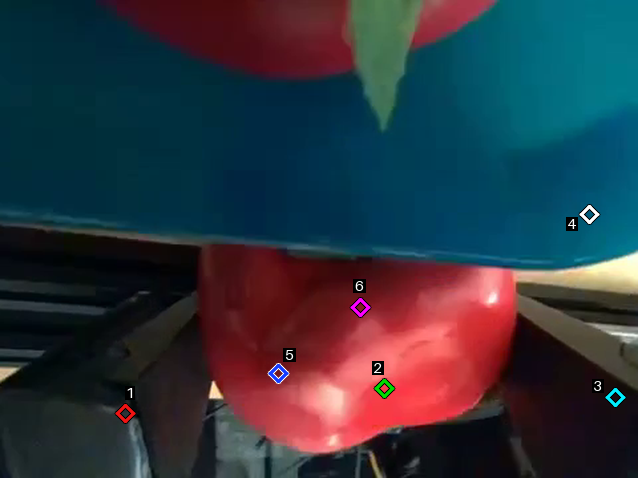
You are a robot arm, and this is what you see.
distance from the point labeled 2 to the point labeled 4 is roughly 4.6cm
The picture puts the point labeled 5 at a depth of 8.1cm.
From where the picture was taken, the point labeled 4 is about 6.4cm away.
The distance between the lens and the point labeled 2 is 8.3cm.
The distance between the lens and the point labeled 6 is 7.9cm.
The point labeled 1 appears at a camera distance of 6.1cm.
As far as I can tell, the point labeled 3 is 6.4cm from the camera.
